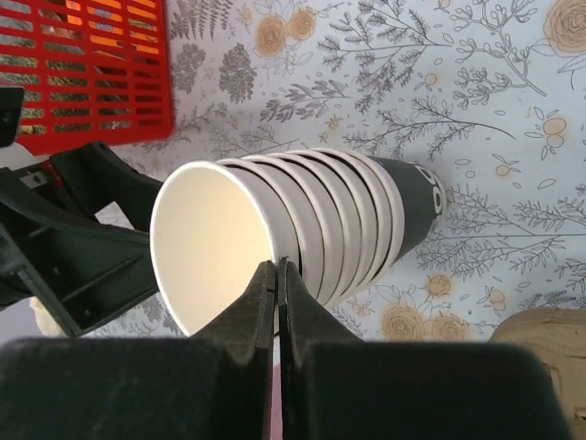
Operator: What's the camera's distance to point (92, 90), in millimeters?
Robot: approximately 416 mm
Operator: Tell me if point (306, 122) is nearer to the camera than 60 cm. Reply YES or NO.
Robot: YES
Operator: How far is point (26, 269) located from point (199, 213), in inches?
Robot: approximately 3.9 in
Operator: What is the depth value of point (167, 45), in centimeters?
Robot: approximately 50.3 cm
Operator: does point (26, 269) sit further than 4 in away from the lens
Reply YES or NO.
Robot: YES
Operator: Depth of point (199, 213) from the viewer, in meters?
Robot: approximately 0.202 m
